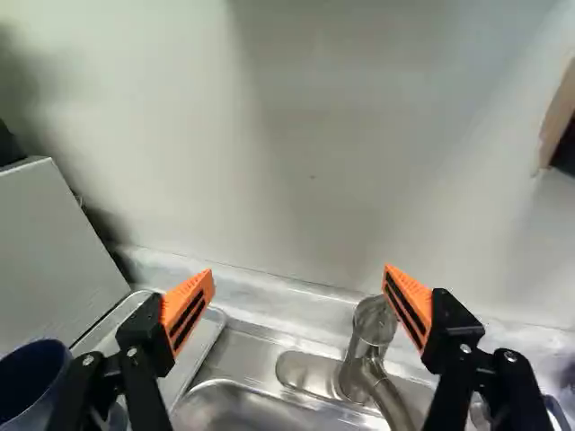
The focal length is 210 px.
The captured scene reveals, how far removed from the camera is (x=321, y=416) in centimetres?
31.9

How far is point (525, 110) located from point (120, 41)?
461 mm

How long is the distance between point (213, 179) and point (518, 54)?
14.52 inches

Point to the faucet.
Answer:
(374, 328)

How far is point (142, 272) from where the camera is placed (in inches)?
19.07

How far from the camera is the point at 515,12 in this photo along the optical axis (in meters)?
0.16

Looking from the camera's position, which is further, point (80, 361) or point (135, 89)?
point (135, 89)

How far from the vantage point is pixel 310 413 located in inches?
12.73

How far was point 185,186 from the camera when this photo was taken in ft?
1.17

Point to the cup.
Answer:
[31, 386]

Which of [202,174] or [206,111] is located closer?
[206,111]

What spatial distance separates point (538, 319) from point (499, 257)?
144 millimetres

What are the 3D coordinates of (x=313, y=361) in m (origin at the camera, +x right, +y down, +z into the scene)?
(0.029, 0.236, 0.366)

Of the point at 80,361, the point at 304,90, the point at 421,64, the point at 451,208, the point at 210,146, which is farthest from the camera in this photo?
the point at 210,146

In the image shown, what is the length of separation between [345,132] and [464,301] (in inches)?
12.48

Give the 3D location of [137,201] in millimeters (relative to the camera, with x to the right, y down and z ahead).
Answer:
(-305, -43, 409)

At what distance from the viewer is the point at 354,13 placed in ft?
0.64

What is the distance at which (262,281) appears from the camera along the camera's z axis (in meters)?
0.41

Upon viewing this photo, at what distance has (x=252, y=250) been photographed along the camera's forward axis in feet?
1.30
